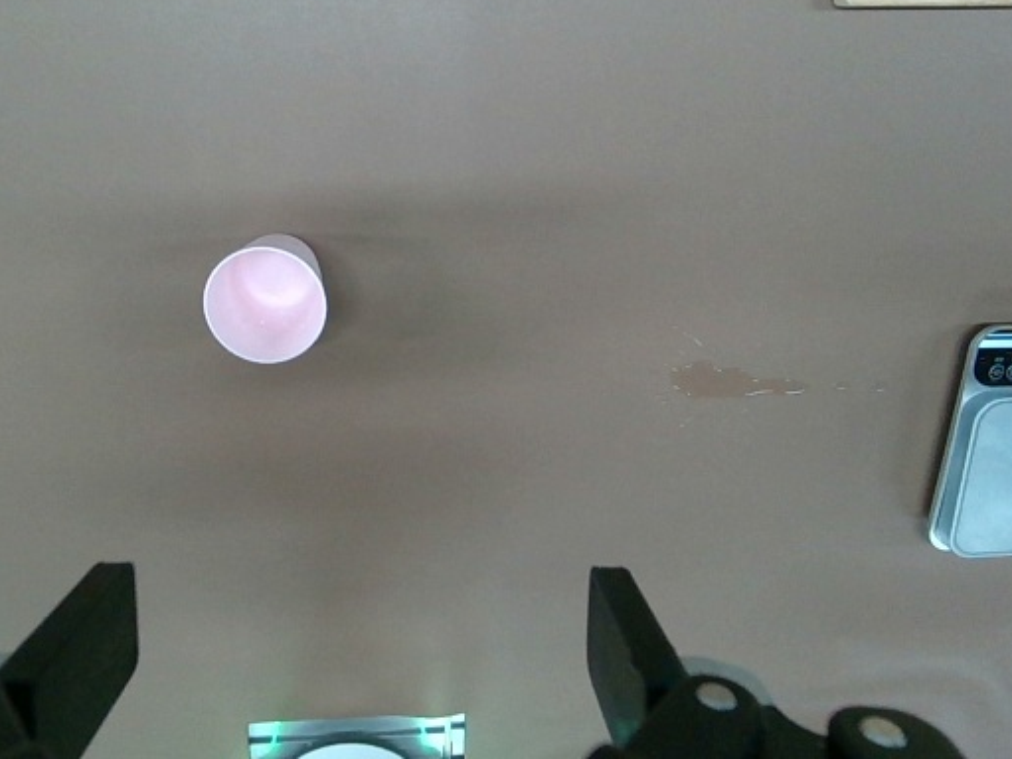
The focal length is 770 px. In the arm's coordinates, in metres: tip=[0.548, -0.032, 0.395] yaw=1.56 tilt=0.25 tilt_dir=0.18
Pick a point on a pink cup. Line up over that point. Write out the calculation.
Pink cup: pixel (261, 295)
Spot straight below the gripper: (370, 197)
Gap right in the image ≈ -0.081 m
Gap up in the image ≈ -0.065 m
Image right, in the arm's axes = (cos(yaw), sin(yaw)) = (cos(1.56), sin(1.56)) = (0.011, 1.000)
Image up, in the arm's axes = (-sin(yaw), cos(yaw)) = (-1.000, 0.011)
Move = gap right · image right + gap up · image up = -0.081 · (0.011, 1.000) + (-0.065) · (-1.000, 0.011) = (0.064, -0.082) m
New position = tip + move = (0.548, -0.032) + (0.064, -0.082) = (0.612, -0.114) m
Length of the move = √(0.064² + (-0.082)²) = 0.104 m
Lined up before the move (within 0.02 m)? 0.104 ≥ 0.02, so no
